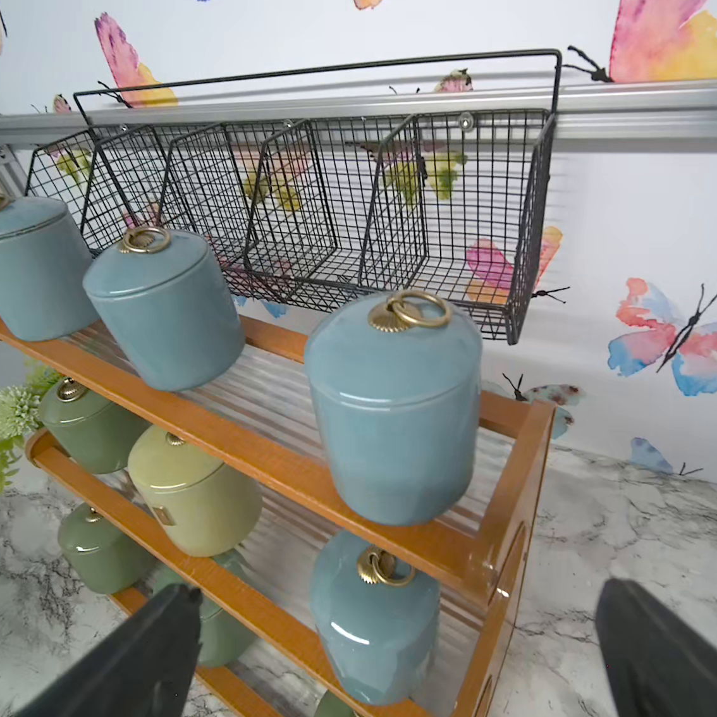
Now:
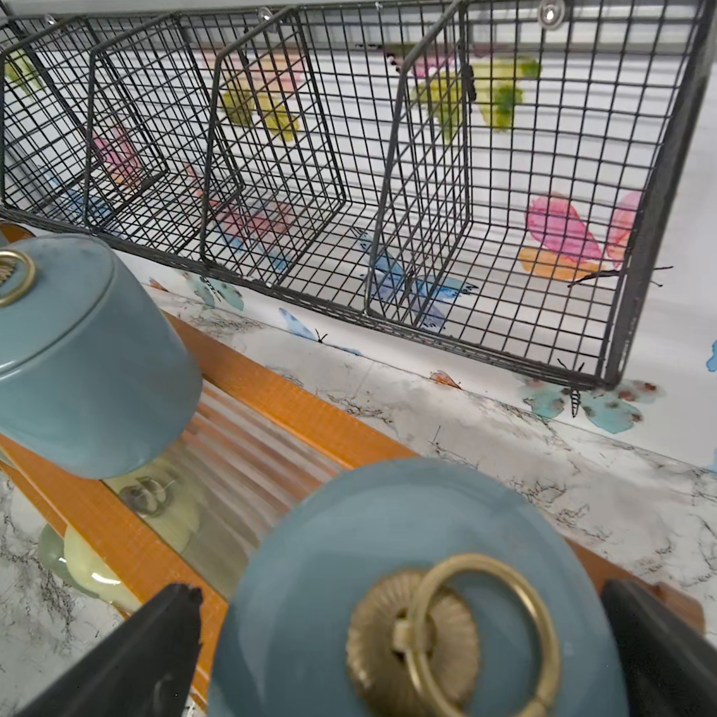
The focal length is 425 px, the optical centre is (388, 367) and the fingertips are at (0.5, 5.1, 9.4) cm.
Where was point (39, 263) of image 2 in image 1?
[166, 237]
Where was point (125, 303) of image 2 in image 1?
[211, 269]
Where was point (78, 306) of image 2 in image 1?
[188, 260]
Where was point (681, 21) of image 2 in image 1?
[536, 126]
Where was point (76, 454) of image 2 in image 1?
[161, 369]
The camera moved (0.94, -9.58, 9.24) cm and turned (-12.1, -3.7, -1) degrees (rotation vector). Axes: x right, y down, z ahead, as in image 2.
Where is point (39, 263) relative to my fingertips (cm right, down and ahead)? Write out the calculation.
Same point in image 1: (166, 237)
Lens distortion: small
Corrected for the turn = (166, 237) rotated by (12.1, 3.7, 1) degrees = (184, 133)
Shift in x = 184 - 39 = 145 px
Pixels from centre = 184 - 388 = -204 px
Depth = (focal length * move right - pixels from centre * move ahead) / shift = (425 * 0.94 - (-204) * 9.24) / 145 = (399.5 - (-1884.96)) / 145 = 2284.46 / 145 = 15.8 cm
Right of the camera ~ -13.0 cm
Down from the camera ~ -3.6 cm
Offset = (right, down, depth) - fingertips = (-13.0, -3.6, 15.8) - (0.5, 5.1, 9.4) = (-13.5, -8.7, 6.4) cm
Between the fingers? no
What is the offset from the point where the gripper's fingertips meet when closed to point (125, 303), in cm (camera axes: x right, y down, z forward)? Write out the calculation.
Same point in image 1: (211, 269)
Lens distortion: small
Corrected for the turn = (211, 269) rotated by (12.1, 3.7, 1) degrees = (233, 169)
Shift in y = 169 - 303 = -134 px
Pixels from centre = 169 - 367 = -198 px
Depth = (focal length * move down - pixels from centre * move ahead) / shift = (425 * (-9.58) - (-198) * 9.24) / (-134) = (-4071.5 - (-1829.52)) / (-134) = -2241.98 / (-134) = 16.7 cm
Right of the camera = (x - centre x) * depth / focal length = (125 - 388) * 16.7 / 425 = -10.3 cm
Down from the camera = (y - centre y) * depth / focal length = (303 - 367) * 16.7 / 425 = -2.5 cm
Offset = (right, down, depth) - fingertips = (-10.3, -2.5, 16.7) - (0.5, 5.1, 9.4) = (-10.8, -7.6, 7.3) cm
Between the fingers? no
